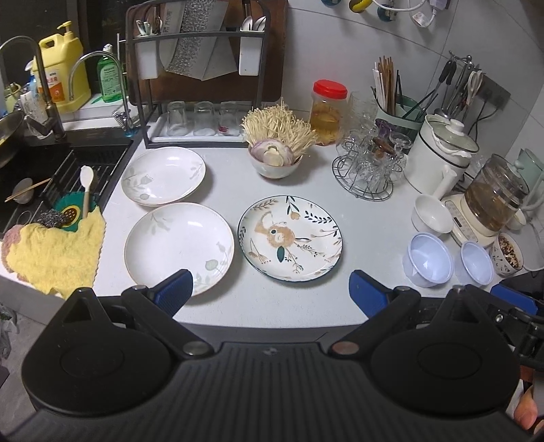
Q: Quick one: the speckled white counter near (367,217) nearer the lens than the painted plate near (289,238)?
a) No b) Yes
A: a)
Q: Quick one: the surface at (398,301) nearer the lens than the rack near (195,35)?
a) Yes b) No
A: a)
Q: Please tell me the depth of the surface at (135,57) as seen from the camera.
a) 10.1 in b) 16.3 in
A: b)
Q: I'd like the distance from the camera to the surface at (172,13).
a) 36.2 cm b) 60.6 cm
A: a)
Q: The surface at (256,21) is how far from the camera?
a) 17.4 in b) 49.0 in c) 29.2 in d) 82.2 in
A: a)
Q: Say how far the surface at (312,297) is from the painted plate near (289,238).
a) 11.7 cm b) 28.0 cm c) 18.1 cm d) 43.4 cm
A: a)
